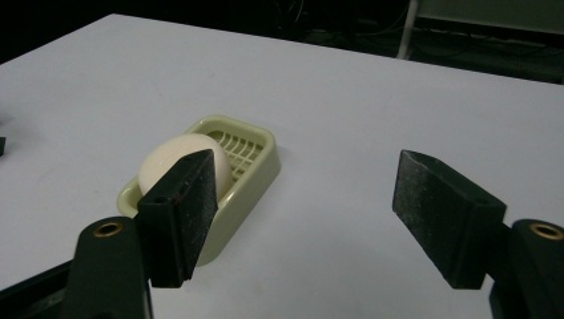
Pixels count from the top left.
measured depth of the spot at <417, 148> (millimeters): 264
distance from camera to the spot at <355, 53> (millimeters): 390
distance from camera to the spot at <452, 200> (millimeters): 73
